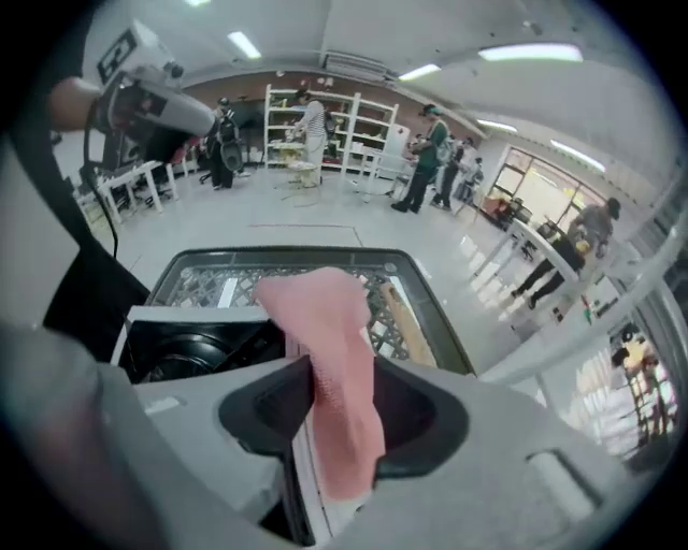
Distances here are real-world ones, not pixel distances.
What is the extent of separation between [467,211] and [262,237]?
4675 mm

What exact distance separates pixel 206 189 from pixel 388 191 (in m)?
3.485

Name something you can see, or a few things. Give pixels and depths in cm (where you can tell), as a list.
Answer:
- cloth (334, 356)
- stove (195, 349)
- wooden strip (409, 323): 21.5 cm
- basket (216, 283): 28.2 cm

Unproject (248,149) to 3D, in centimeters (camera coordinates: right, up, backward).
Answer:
(-238.5, 310.7, -303.6)

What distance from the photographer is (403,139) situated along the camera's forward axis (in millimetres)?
3271

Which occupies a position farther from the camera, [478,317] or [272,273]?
[478,317]

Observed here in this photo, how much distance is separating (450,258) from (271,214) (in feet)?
7.323

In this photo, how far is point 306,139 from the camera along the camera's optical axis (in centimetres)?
211.9

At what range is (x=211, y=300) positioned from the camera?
0.255 meters

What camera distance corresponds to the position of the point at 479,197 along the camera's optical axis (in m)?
3.437

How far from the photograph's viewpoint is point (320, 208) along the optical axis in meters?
2.035

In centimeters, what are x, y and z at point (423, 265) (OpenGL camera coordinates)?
(78.6, 10.0, -155.3)

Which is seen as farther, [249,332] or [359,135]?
[359,135]

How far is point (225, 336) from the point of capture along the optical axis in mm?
140

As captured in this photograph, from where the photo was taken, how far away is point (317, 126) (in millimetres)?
2004

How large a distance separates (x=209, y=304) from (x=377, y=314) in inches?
12.75

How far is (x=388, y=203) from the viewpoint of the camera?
2.579m

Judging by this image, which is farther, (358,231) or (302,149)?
(302,149)
